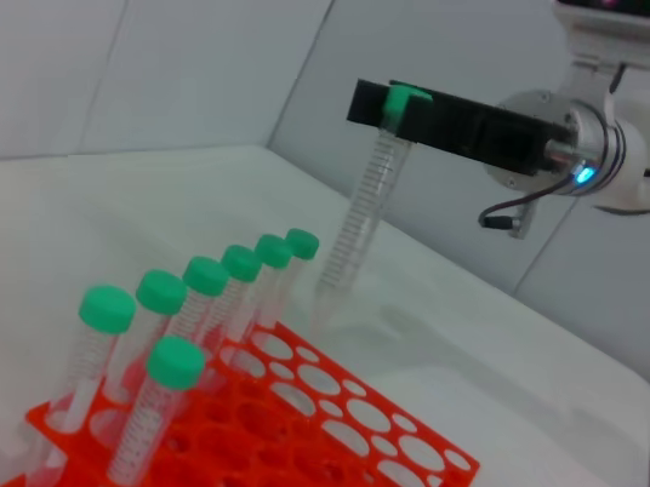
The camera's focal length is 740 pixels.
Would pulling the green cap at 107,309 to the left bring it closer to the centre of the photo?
no
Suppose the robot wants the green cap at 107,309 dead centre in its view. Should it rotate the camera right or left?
left
